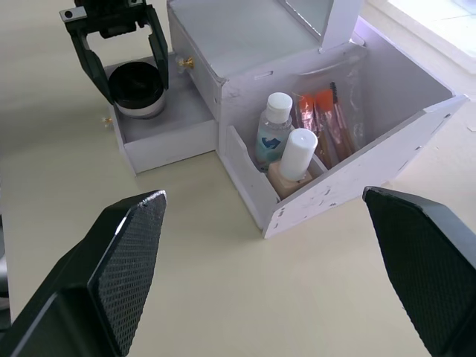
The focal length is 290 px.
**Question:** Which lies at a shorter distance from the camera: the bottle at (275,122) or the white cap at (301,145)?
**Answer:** Between the bottle at (275,122) and the white cap at (301,145), the one closer to the camera is the white cap.

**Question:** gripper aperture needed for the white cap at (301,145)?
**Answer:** Side to side, the width of the white cap at (301,145) is about 2.5 cm.

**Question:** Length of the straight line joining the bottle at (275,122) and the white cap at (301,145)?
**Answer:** The straight-line distance between the bottle at (275,122) and the white cap at (301,145) is 5.1 cm.

